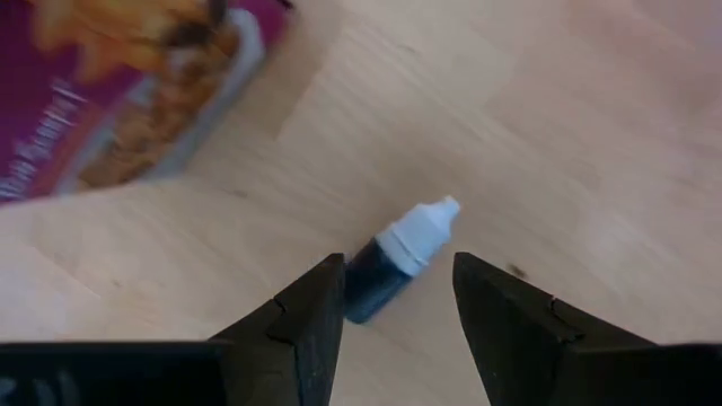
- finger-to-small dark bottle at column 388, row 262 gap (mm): 8
